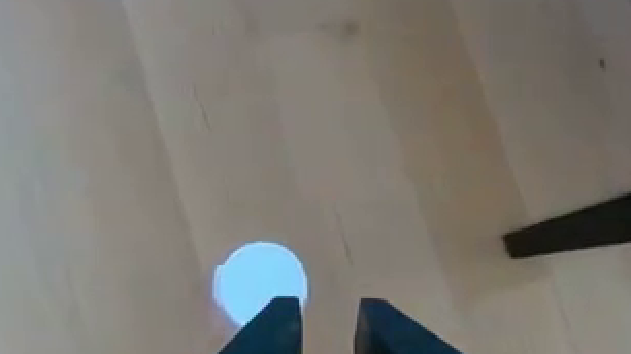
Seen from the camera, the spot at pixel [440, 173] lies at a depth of 287mm.
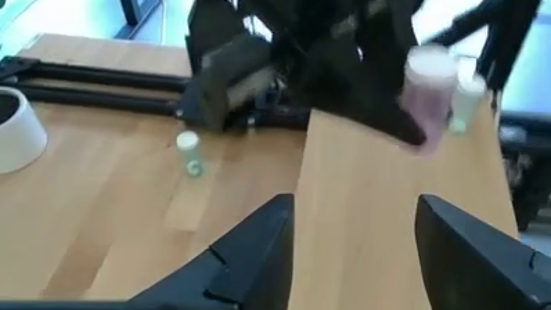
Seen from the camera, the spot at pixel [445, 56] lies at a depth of 229mm.
